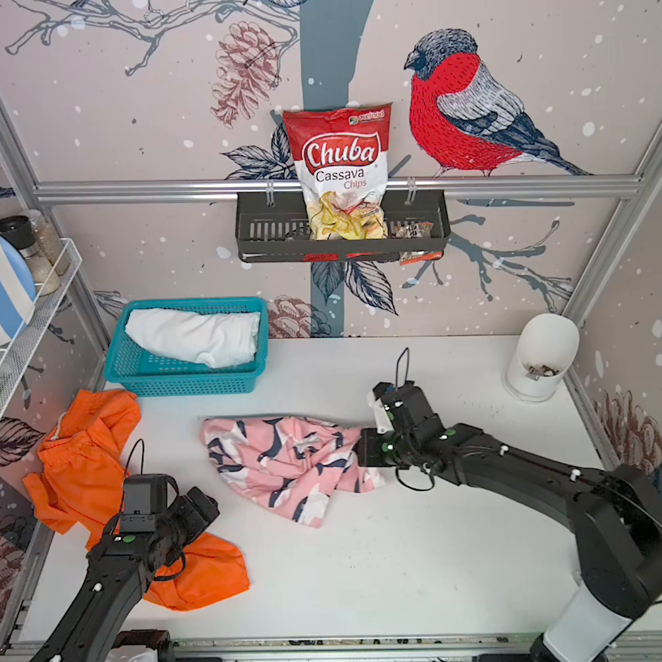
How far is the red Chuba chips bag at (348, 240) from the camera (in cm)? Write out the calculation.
True span: about 13.6 cm
Opposite edges: (312, 242), (385, 237)
Apparent span = sqrt((385 - 312)^2 + (242 - 237)^2) = 73 px
Focal length: about 480 px
Depth = focal length * true span / apparent span = 480 * 13.6 / 73 = 89.4 cm
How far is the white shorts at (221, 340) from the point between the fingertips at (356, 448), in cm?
44.4
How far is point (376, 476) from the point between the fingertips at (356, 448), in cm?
6.6
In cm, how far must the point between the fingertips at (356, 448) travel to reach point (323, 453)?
6.6
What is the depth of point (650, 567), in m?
0.470
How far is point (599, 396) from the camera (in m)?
1.124
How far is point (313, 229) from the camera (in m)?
0.897
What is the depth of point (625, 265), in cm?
103.3
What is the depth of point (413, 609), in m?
0.832
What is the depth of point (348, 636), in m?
0.816
